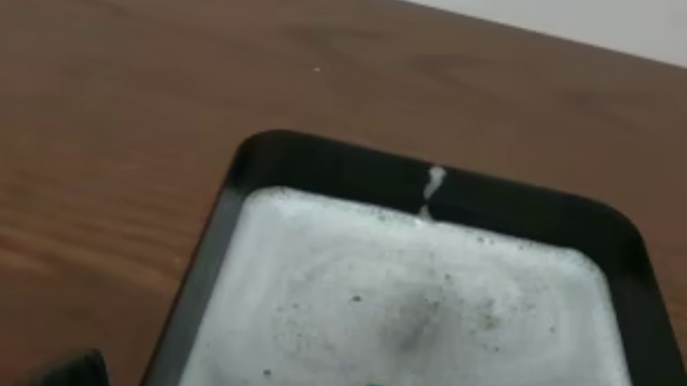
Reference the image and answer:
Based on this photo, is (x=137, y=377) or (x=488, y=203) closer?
(x=137, y=377)

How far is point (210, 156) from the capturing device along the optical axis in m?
0.390

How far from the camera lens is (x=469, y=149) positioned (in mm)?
441

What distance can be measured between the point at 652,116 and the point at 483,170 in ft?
0.572

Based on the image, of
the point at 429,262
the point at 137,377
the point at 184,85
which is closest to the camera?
the point at 137,377

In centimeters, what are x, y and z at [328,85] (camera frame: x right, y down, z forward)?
(-0.8, -6.6, 46.6)

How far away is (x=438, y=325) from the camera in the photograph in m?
0.317

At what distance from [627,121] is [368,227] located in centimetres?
24.8

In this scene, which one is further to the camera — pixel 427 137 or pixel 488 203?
pixel 427 137

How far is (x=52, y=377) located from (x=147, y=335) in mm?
218

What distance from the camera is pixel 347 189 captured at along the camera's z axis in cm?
35.5

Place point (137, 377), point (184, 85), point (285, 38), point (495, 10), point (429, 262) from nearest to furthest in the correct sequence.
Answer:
point (137, 377), point (429, 262), point (184, 85), point (285, 38), point (495, 10)

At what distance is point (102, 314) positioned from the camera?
0.996ft

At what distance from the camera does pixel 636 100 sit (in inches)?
21.08

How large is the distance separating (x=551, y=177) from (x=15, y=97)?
0.288 metres

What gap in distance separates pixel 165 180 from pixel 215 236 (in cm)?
6.6

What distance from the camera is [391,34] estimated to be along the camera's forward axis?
0.537 metres

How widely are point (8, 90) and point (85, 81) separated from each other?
3.8 centimetres

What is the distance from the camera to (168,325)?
276 millimetres

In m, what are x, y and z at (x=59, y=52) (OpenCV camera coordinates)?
(-0.155, -0.078, 0.436)

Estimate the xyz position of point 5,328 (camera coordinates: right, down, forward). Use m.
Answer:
(-0.119, 0.047, 0.291)

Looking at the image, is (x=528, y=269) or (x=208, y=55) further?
(x=208, y=55)

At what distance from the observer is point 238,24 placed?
19.75 inches
